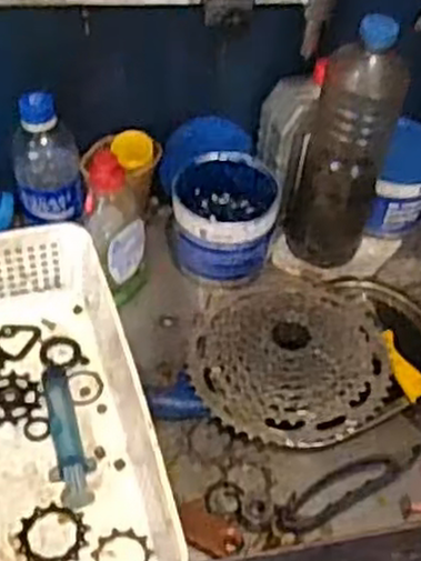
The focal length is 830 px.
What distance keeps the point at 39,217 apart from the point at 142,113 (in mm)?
143

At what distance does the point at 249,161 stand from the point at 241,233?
3.56 inches

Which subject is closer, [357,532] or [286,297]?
[357,532]

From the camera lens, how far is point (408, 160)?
86.7 centimetres

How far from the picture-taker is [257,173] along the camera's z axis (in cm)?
81.3

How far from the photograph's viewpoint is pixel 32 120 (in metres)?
0.74

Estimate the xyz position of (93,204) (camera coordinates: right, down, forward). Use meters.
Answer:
(-0.101, -0.066, 0.728)

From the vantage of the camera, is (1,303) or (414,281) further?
(414,281)

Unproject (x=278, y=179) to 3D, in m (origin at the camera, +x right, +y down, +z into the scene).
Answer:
(0.067, -0.100, 0.821)

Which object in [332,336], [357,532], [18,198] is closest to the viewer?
[357,532]

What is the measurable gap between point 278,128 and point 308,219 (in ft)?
0.31

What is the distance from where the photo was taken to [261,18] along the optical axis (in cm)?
78.2

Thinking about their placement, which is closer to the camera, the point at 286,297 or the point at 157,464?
the point at 157,464

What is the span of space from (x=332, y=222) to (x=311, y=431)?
22.5 centimetres

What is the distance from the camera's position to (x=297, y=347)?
0.71m

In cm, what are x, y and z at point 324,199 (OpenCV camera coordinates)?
(11.0, -7.8, 79.2)

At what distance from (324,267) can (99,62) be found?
29.9 cm

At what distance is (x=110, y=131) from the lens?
815 millimetres

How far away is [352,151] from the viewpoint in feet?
2.44

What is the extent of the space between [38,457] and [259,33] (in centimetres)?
43.6

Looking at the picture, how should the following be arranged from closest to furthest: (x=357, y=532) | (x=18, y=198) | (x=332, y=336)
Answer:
(x=357, y=532) → (x=332, y=336) → (x=18, y=198)

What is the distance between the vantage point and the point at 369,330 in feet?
2.47

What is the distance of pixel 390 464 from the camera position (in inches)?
26.20
